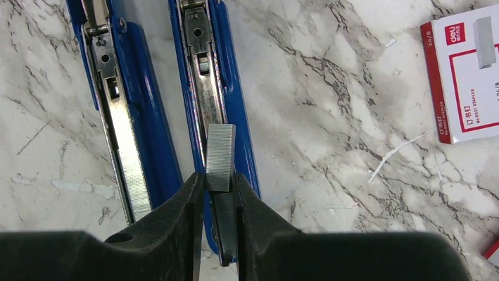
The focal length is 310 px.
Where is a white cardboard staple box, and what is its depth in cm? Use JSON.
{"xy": [466, 38], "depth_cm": 16.0}
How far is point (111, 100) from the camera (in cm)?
15.5
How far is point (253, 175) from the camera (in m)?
0.18
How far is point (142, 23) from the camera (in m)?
0.18
